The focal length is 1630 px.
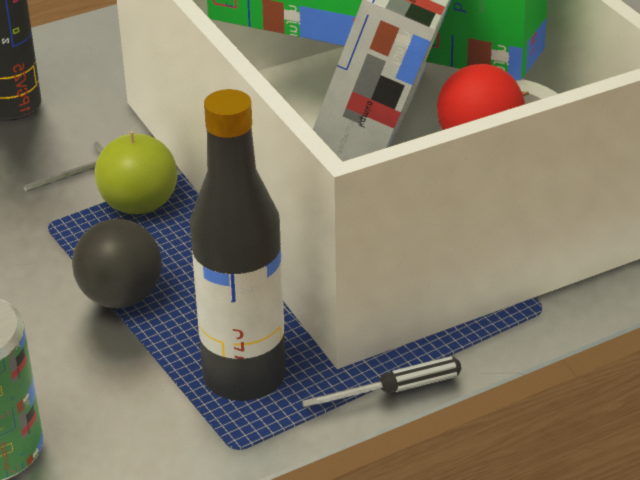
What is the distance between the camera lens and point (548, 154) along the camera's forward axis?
1153 millimetres

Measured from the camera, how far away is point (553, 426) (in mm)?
2081

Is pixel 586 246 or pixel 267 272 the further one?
pixel 586 246

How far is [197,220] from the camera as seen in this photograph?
3.519ft

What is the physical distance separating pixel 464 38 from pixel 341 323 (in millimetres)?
266

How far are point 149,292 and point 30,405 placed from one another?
0.543 ft

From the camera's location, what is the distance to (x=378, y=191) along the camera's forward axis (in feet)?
3.59

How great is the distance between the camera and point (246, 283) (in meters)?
1.08

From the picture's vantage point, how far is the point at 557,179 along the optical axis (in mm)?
1172

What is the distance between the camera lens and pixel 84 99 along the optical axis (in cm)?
146.5

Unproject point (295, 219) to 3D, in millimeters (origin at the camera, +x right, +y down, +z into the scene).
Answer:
(-17, -15, 1158)

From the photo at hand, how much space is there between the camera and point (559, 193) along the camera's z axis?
3.877ft

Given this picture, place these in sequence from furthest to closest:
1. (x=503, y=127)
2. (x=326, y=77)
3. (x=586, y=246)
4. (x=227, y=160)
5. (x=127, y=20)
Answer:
(x=326, y=77) → (x=127, y=20) → (x=586, y=246) → (x=503, y=127) → (x=227, y=160)

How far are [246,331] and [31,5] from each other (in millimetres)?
1967

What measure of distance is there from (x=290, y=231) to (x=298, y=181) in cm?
5.7

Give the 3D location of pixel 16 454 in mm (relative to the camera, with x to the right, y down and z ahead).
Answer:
(-202, 143, 1084)

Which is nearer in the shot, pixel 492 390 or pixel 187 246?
pixel 492 390
